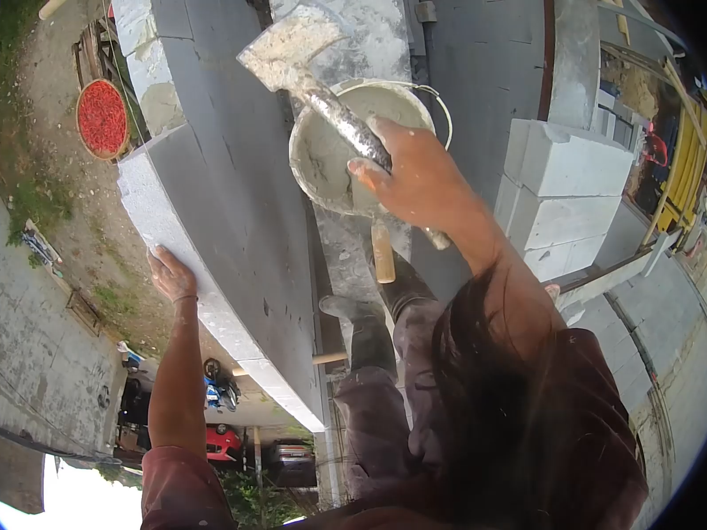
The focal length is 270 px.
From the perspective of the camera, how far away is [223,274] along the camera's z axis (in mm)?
537

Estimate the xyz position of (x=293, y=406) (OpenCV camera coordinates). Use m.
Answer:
(-0.244, 0.610, 1.036)

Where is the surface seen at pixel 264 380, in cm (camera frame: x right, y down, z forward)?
(-29.0, 38.8, 81.4)

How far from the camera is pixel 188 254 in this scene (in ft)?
1.44

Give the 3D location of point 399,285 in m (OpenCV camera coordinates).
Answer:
(0.103, 0.046, 0.601)

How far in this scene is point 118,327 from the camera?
13.220ft

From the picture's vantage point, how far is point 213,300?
1.724 ft

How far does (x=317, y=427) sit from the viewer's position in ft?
4.31

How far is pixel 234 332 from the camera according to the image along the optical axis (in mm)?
612

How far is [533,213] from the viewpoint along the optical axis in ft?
2.28

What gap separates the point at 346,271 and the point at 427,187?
770 millimetres

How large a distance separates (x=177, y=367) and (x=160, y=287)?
188 mm

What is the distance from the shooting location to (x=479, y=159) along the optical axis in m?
1.98

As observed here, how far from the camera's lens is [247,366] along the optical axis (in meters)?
0.74

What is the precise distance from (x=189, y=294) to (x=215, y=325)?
163 millimetres

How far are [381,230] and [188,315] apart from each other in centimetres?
40.0
